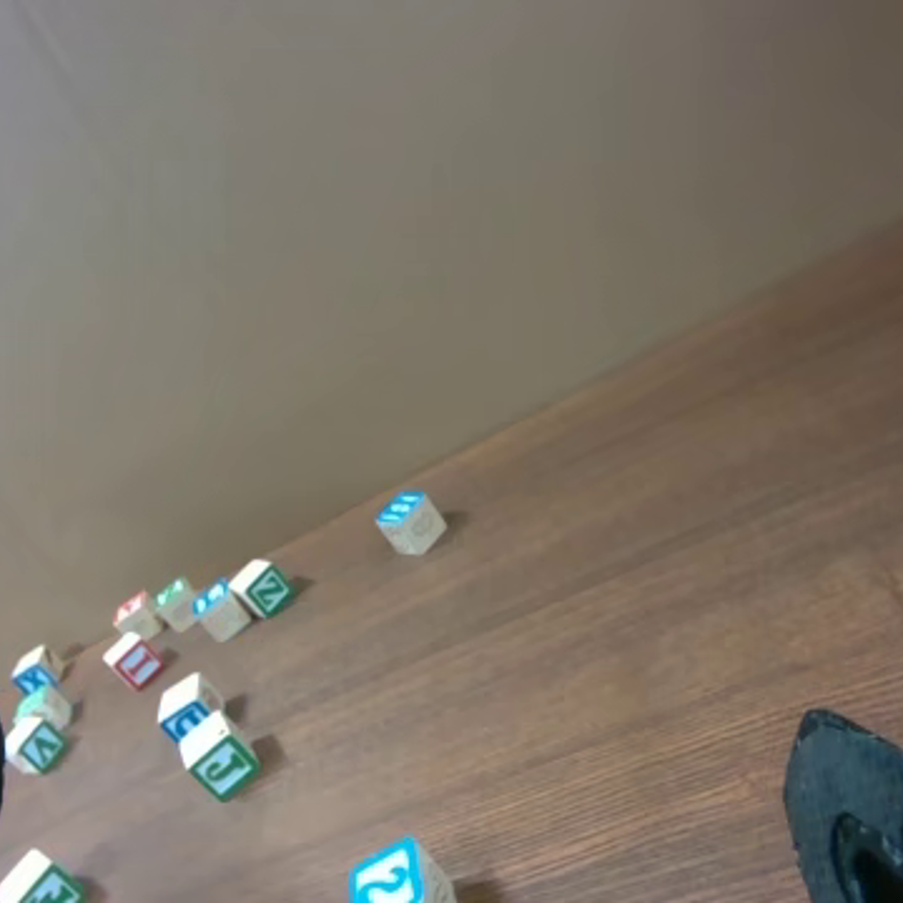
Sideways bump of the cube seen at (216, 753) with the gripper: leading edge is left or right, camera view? left
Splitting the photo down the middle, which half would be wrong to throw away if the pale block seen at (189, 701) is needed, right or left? left
